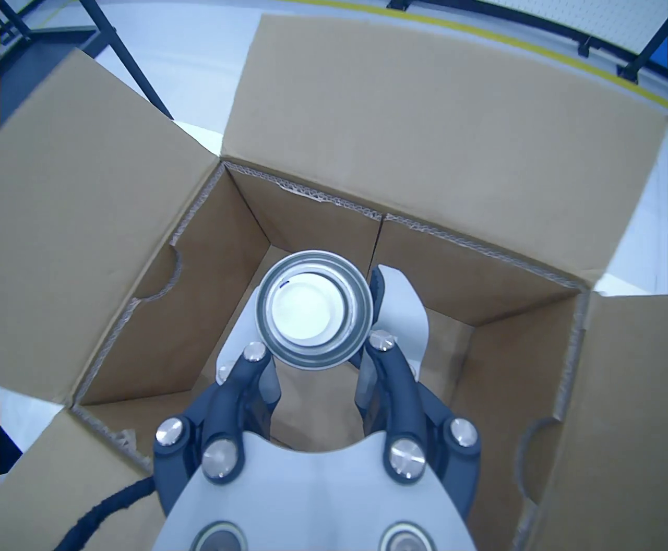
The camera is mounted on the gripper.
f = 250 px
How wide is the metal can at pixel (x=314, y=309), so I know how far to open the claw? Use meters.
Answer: 0.043
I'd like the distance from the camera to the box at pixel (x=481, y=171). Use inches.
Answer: 6.3
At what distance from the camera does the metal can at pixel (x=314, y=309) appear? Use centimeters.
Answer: 9.2
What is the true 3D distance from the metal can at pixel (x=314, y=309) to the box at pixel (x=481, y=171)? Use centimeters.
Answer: 15.2
